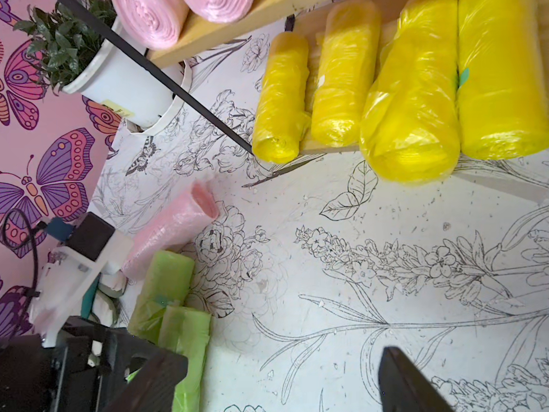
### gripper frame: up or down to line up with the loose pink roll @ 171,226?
down

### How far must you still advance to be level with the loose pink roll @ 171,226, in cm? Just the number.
25.8

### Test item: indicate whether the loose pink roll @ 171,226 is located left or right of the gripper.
left

